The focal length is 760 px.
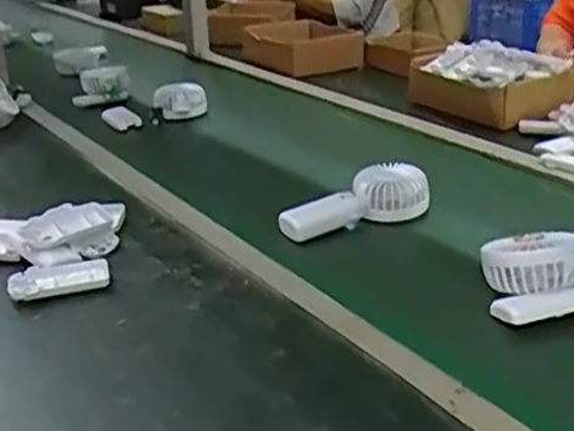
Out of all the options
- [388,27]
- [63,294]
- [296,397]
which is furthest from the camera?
[388,27]

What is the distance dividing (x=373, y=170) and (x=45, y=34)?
1.364 m

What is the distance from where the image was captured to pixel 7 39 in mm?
1830

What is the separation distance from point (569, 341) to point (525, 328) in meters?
0.039

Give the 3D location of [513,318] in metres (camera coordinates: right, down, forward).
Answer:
(0.192, 0.087, 0.643)

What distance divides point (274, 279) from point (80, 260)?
207 mm

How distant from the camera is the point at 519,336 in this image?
26.36 inches

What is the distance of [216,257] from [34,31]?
1.358m

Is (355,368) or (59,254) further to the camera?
(59,254)

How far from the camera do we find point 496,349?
0.674m

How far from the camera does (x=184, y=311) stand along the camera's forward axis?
69.3 cm

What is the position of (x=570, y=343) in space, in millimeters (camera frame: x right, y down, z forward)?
(246, 111, 659)

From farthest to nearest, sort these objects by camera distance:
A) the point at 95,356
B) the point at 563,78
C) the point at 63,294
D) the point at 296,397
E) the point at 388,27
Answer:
the point at 388,27 > the point at 563,78 > the point at 63,294 > the point at 95,356 > the point at 296,397

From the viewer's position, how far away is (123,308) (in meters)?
0.706

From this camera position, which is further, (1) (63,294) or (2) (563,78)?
(2) (563,78)

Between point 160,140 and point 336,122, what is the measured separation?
0.304 meters

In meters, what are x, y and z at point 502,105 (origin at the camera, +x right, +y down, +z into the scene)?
(0.319, -0.163, 1.123)

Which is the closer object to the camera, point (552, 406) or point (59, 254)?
point (552, 406)

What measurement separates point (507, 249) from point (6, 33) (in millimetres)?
1562

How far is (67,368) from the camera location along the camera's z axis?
24.38 inches

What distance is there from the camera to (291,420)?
54.9cm

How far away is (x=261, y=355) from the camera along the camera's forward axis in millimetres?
620

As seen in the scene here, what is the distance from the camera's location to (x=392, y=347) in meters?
0.629
